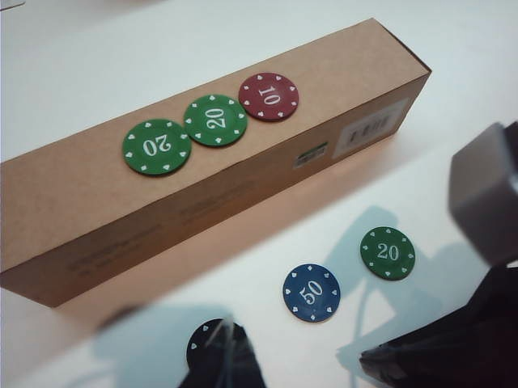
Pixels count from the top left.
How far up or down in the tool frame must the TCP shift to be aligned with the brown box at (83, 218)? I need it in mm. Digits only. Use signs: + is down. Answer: +26
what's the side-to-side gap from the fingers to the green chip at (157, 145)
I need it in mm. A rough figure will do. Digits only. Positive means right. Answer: -55
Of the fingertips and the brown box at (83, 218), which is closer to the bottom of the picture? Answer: The fingertips
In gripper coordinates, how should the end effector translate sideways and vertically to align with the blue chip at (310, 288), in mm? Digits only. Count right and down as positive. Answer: (+38, +98)
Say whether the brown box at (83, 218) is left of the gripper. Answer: Yes
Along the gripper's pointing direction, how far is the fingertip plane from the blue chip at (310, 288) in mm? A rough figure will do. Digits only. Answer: 124
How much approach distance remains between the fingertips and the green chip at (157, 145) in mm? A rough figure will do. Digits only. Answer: 137
